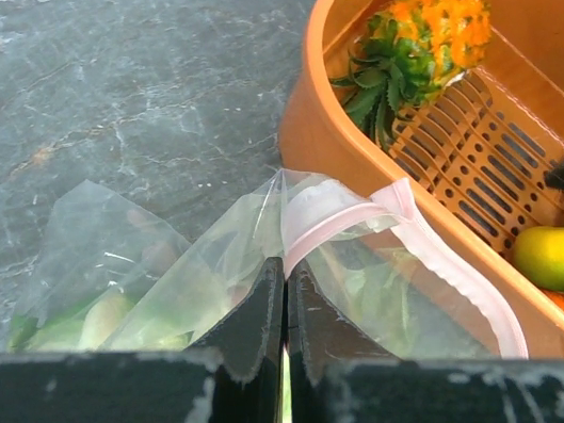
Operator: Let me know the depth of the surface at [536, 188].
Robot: 46.2 centimeters.
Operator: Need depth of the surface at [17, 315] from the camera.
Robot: 33.8 centimeters.
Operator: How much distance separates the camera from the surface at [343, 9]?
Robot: 31.6 centimeters.
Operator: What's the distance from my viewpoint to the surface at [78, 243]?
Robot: 35.9 centimeters.
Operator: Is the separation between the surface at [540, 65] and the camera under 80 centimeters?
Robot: Yes.
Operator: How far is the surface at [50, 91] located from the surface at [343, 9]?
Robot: 24.6 centimeters.
